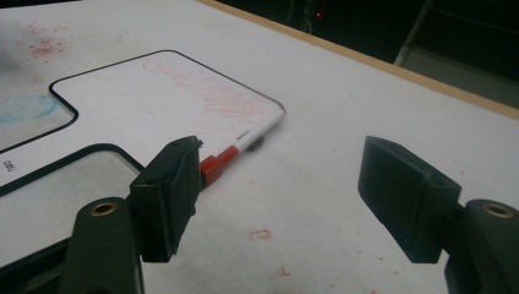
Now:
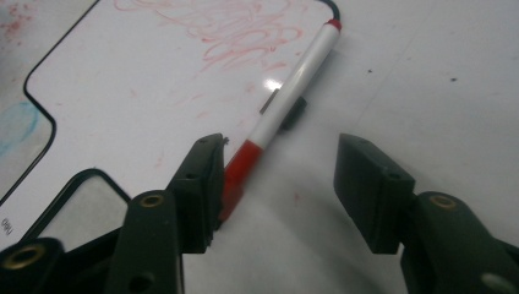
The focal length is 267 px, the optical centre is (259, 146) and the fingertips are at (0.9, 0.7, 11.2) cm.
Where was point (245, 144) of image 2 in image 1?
[231, 147]
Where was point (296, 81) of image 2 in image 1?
[260, 128]
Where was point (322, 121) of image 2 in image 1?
[270, 152]
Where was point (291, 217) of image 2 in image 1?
[250, 191]
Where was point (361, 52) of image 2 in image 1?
[292, 128]
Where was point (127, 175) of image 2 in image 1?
[140, 151]
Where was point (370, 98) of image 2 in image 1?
[295, 148]
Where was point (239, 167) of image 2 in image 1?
[226, 155]
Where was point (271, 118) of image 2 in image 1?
[244, 141]
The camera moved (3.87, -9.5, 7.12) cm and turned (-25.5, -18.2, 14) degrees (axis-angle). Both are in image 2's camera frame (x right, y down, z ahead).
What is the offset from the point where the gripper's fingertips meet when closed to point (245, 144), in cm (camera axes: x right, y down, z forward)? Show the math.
Match in image 1: (231, 147)
Lens distortion: small
With the camera's turn undone = (231, 147) rotated by (25.5, 18.2, -14) degrees = (304, 16)
Parallax in y = 16 - 144 = -128 px
Pixels from centre = 16 - 146 = -130 px
Depth = (focal length · move down - pixels from centre · move ahead) / parallax = (267 · (-9.5) - (-130) · 7.12) / (-128) = (-2536.5 - (-925.6)) / (-128) = -1610.9 / (-128) = 12.6 cm
Right of the camera = (x - centre x) · depth / focal length = (245 - 259) · 12.6 / 267 = -0.7 cm
Down from the camera = (y - centre y) · depth / focal length = (144 - 146) · 12.6 / 267 = -0.1 cm
Offset = (right, down, depth) - fingertips = (-0.7, -0.1, 12.6) - (0.9, 0.7, 11.2) = (-1.6, -0.8, 1.4) cm
If I closed now, would that point be between the fingertips? no
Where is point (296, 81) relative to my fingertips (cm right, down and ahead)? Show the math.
Match in image 1: (260, 128)
Lens distortion: small
With the camera's turn undone = (260, 128) rotated by (25.5, 18.2, -14) degrees = (333, -20)
Parallax in y = -20 - 81 = -101 px
Pixels from centre = -20 - 146 = -166 px
Depth = (focal length · move down - pixels from centre · move ahead) / parallax = (267 · (-9.5) - (-166) · 7.12) / (-101) = (-2536.5 - (-1181.92)) / (-101) = -1354.58 / (-101) = 13.4 cm
Right of the camera = (x - centre x) · depth / focal length = (296 - 259) · 13.4 / 267 = 1.9 cm
Down from the camera = (y - centre y) · depth / focal length = (81 - 146) · 13.4 / 267 = -3.3 cm
Offset = (right, down, depth) - fingertips = (1.9, -3.3, 13.4) - (0.9, 0.7, 11.2) = (1.0, -4.0, 2.2) cm
If I closed now, would that point be between the fingertips? no
